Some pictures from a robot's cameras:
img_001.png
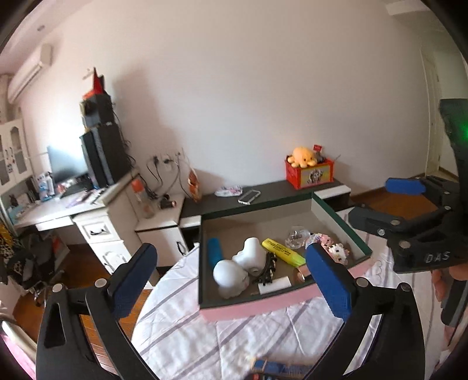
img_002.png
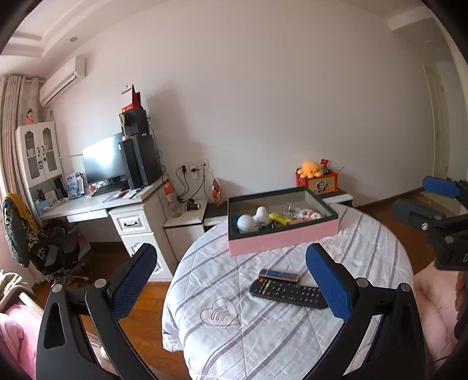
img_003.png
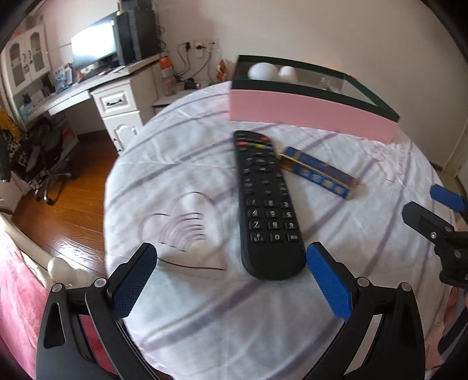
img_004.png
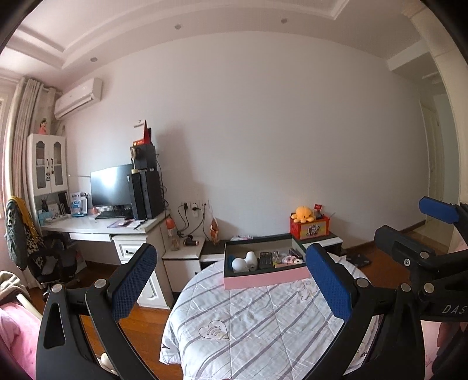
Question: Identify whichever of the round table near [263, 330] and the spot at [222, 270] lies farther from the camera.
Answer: the spot at [222, 270]

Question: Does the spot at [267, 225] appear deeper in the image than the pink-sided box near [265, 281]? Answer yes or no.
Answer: yes

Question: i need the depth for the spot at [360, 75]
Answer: 1407 millimeters

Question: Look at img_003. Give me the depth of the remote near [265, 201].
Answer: 126 millimeters

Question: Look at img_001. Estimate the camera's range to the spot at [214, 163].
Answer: 1257 millimeters

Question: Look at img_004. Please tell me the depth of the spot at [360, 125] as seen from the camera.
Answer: 1486 millimeters

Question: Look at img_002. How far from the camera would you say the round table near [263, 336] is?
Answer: 199 millimeters

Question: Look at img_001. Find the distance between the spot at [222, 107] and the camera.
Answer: 1110 millimeters

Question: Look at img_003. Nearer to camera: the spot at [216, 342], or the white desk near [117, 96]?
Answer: the spot at [216, 342]

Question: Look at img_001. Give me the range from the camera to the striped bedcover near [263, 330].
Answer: 194 millimeters

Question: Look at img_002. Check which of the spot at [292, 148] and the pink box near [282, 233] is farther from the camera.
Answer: the spot at [292, 148]

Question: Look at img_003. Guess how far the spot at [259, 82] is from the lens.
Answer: 185 millimeters

